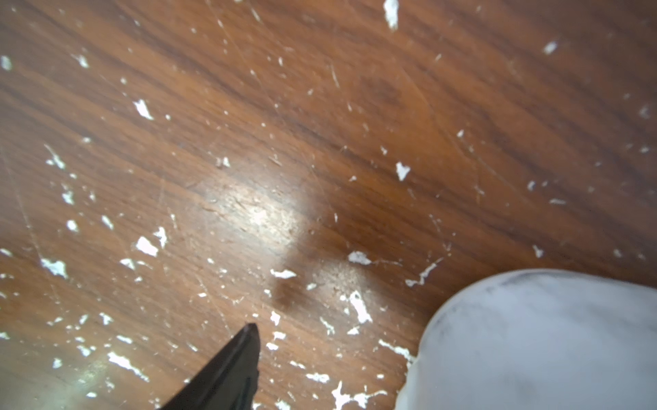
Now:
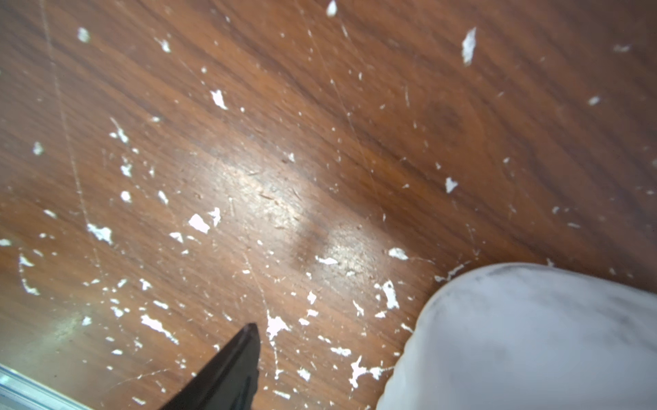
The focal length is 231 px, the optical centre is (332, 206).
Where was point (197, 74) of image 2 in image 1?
[118, 86]
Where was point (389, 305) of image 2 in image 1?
[361, 320]
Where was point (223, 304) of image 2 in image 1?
[185, 334]
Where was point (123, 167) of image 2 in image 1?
[64, 195]
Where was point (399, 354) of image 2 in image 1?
[387, 378]
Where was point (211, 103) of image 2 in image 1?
[137, 114]
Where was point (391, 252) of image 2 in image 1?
[351, 257]
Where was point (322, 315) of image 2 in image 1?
[290, 337]
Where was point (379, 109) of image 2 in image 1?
[307, 95]
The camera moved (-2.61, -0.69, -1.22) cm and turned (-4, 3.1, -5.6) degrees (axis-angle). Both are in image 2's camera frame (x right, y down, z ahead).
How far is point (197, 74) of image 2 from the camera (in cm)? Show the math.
Same point in image 1: (118, 86)
Lens distortion: small, but non-square pixels can throw off triangulation
Estimated depth: about 8.9 cm
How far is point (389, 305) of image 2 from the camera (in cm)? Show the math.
Same point in image 1: (361, 320)
Lens distortion: small, but non-square pixels can throw off triangulation
Estimated depth: about 11.8 cm
